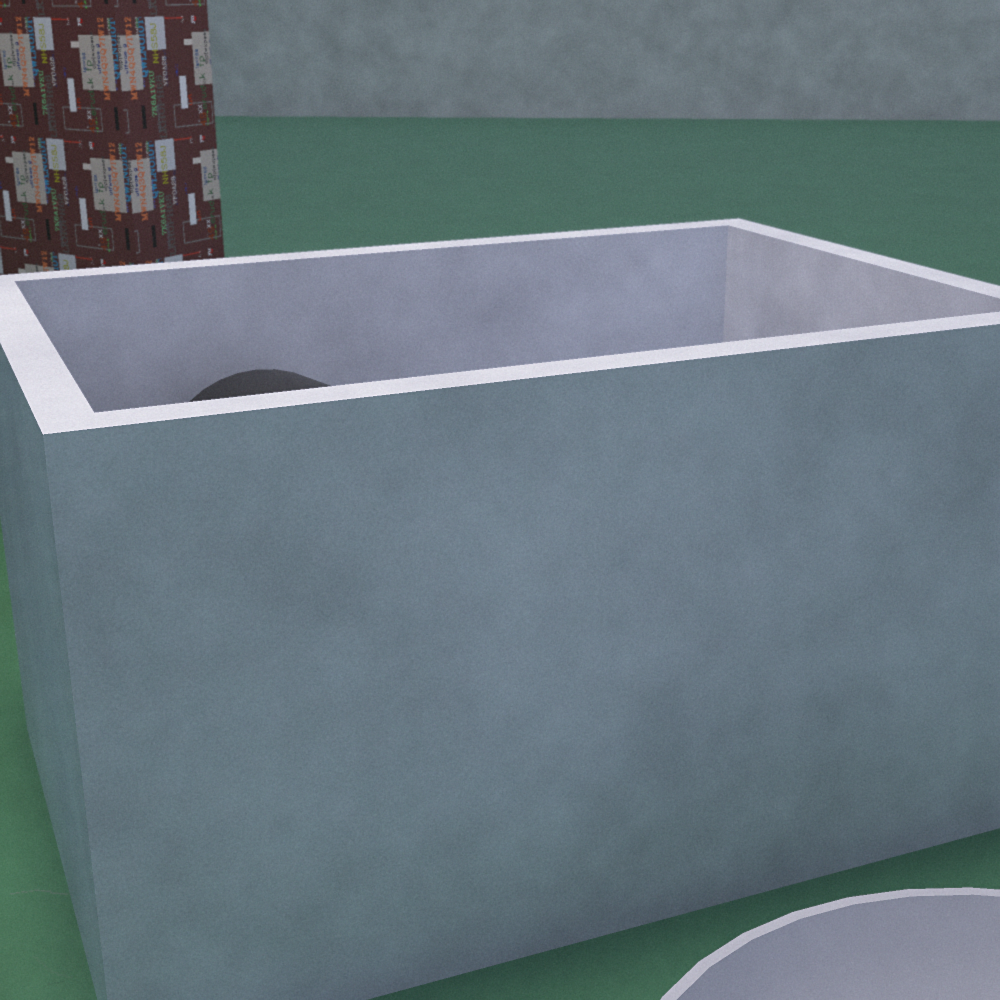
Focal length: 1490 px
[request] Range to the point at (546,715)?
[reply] Maybe 15.8 inches.
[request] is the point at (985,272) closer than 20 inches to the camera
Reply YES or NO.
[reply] NO
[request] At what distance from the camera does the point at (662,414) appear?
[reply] Close to 15.2 inches.
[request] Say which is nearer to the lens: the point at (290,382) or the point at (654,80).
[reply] The point at (290,382) is in front.
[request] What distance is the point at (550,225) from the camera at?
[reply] Maybe 66.2 inches.
